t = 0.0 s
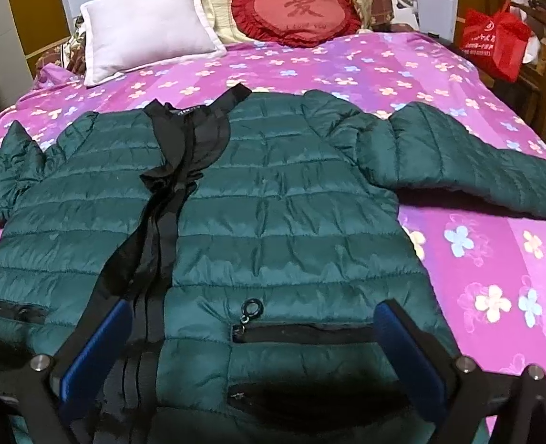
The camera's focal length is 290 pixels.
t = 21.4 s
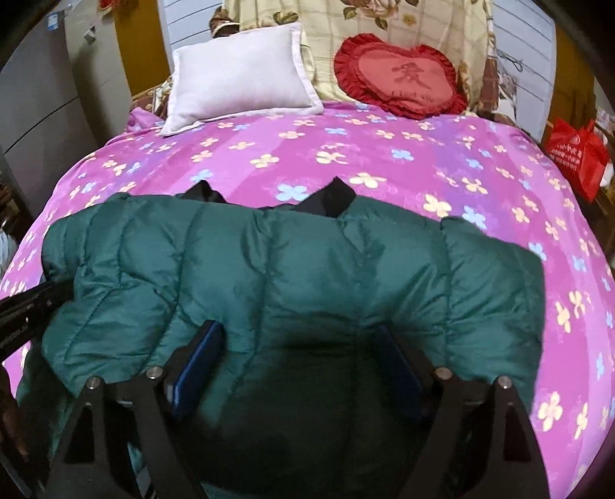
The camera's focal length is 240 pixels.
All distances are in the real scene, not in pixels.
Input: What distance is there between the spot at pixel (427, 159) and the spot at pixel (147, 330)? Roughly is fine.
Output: 40 cm
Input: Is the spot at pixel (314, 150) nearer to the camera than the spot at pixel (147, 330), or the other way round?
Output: the spot at pixel (147, 330)
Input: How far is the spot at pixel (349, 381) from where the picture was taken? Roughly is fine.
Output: 10 cm
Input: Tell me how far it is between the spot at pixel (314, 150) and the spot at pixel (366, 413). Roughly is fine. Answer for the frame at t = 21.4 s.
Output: 33 cm
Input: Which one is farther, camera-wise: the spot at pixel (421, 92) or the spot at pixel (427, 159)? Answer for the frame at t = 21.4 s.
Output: the spot at pixel (421, 92)
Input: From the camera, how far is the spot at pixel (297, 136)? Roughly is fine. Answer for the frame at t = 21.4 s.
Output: 36 cm
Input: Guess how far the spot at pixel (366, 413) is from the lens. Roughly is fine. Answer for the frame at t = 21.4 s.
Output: 8 cm
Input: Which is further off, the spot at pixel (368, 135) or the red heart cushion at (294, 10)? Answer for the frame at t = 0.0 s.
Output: the red heart cushion at (294, 10)
